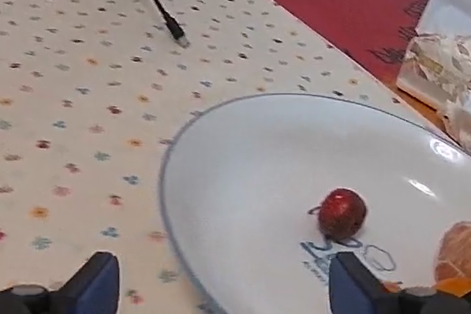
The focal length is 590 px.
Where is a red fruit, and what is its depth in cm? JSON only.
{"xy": [341, 216], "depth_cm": 27.6}
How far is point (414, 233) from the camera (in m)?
0.302
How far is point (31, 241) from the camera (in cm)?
24.3
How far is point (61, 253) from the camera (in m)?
0.243
